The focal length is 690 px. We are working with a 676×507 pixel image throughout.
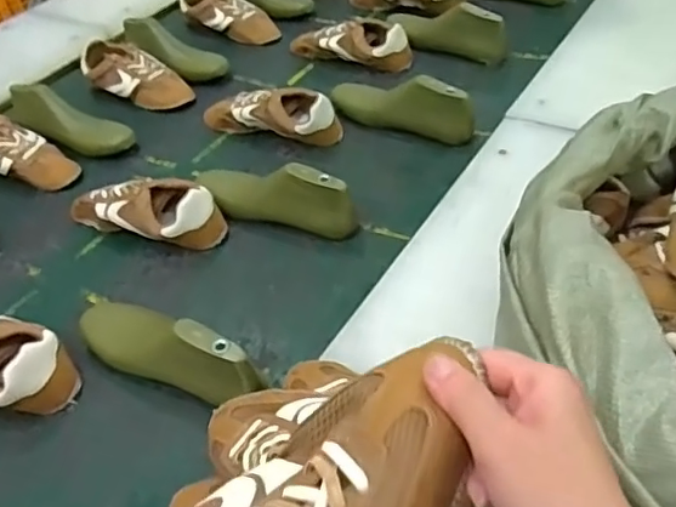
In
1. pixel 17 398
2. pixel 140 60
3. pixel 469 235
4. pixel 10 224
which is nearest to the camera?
pixel 17 398

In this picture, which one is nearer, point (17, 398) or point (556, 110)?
point (17, 398)

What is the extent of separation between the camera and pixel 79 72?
4.366 ft

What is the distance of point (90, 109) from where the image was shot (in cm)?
127.4

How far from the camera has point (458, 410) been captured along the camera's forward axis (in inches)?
11.50

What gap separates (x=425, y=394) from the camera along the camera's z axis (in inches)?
12.08

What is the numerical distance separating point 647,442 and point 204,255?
26.36 inches

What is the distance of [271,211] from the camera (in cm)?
95.2

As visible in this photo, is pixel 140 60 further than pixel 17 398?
Yes

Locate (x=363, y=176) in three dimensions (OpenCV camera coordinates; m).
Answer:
(0.040, -0.119, 1.072)

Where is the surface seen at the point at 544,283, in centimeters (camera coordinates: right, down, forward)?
(14.9, 2.1, 49.3)

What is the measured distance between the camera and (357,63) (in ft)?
4.255

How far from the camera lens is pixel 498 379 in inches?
12.26

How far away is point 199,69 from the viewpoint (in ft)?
4.254

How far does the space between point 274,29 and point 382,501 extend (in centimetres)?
129.4

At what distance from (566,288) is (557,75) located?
2.439 feet

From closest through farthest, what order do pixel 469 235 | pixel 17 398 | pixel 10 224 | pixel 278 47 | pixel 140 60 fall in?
pixel 17 398 < pixel 469 235 < pixel 10 224 < pixel 140 60 < pixel 278 47

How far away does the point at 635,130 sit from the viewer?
0.706 metres

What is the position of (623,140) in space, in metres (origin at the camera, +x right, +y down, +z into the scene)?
(0.290, -0.115, 0.695)

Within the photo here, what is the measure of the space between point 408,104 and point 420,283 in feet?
1.299

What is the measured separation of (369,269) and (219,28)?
788 mm

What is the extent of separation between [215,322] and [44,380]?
20.0cm

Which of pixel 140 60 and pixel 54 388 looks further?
pixel 140 60
